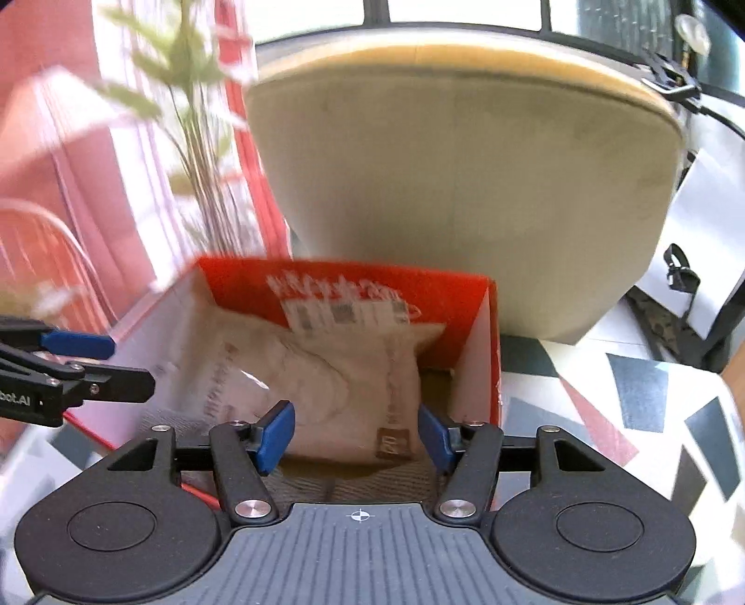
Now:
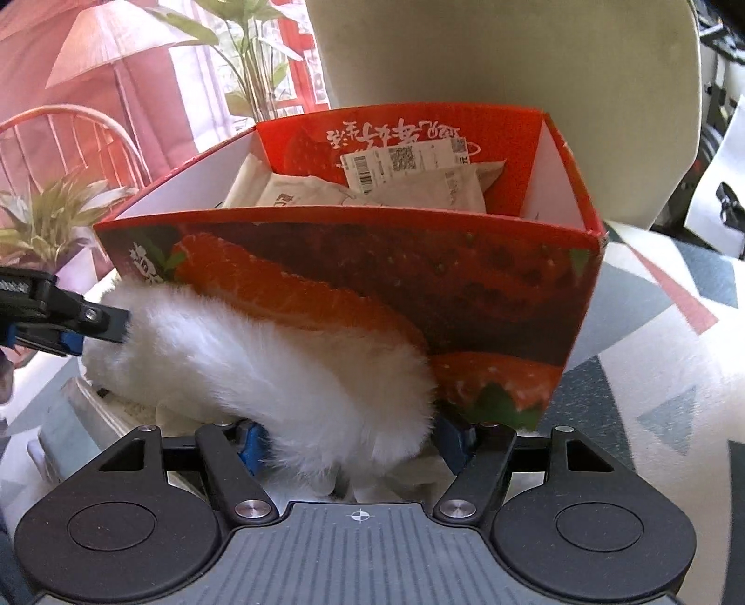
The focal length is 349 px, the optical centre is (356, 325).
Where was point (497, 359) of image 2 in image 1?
hidden
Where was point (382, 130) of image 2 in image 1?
[323, 284]
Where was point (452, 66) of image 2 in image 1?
[400, 211]
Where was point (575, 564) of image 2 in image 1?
on the gripper
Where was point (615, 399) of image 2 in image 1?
hidden
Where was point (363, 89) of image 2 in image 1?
[306, 215]
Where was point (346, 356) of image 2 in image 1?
hidden
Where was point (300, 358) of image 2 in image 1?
hidden
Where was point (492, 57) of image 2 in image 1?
[444, 207]
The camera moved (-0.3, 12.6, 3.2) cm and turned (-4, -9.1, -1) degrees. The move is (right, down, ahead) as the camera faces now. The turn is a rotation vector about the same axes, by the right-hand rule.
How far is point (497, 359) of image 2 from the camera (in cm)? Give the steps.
In image 1: hidden, so can't triangulate
Estimated depth: about 13.5 cm
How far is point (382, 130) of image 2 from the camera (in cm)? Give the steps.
In image 1: (323, 284)
Lens distortion: too large to triangulate
Estimated depth: about 29.6 cm
